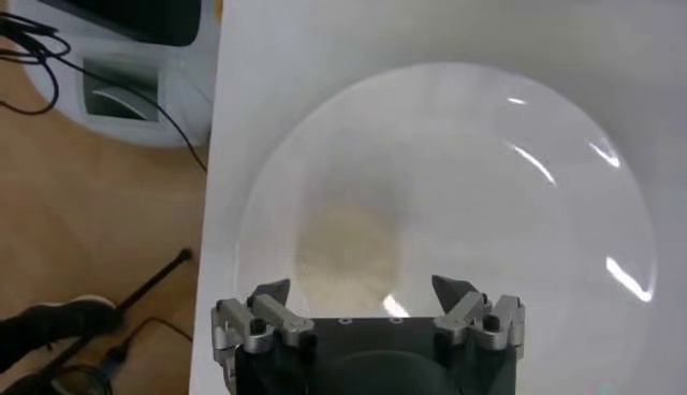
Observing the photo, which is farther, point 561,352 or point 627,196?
point 561,352

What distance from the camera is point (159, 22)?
712 millimetres

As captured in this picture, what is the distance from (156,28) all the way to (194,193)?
18.15 inches

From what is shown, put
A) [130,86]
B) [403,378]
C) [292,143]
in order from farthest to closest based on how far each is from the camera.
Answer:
[130,86] → [292,143] → [403,378]

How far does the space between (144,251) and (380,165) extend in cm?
101.6

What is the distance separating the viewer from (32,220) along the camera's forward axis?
1.05 metres

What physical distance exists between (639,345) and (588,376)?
0.05 metres

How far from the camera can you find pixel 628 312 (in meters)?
0.28

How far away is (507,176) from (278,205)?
0.18 meters

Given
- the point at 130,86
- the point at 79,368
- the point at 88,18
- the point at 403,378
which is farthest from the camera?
the point at 79,368

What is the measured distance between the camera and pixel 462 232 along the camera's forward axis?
0.28 meters

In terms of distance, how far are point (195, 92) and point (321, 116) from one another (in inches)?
25.24

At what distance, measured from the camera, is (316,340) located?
0.486ft

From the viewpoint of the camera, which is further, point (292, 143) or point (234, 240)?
point (234, 240)

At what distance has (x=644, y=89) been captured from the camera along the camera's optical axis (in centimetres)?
27.4

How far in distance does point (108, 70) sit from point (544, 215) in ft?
2.95

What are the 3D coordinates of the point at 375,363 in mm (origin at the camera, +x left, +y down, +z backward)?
(-11, 59, -130)

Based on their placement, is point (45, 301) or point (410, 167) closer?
point (410, 167)

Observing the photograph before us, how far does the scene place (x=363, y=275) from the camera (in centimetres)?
28.6

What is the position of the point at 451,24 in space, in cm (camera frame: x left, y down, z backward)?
(-8.2, -14.0, -27.3)

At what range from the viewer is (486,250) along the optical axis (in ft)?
0.93

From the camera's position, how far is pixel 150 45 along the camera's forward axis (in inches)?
29.51

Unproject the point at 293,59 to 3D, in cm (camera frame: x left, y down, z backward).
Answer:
(4.2, -11.4, -27.8)
